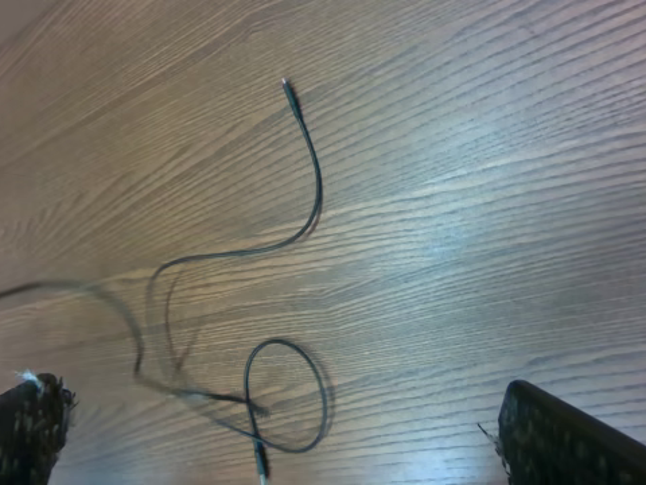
Relative to the camera, the surface at column 489, row 425 sits at a depth of 38.8 centimeters.
Relative to the camera, the surface at column 234, row 209 sits at a depth of 47.0 centimeters.
The distance from the camera to the surface at column 448, row 49 is 38.0 centimeters.
Measured in 3D, the distance from the surface at column 575, row 345 to the surface at column 164, row 450 is 46.8 centimeters.
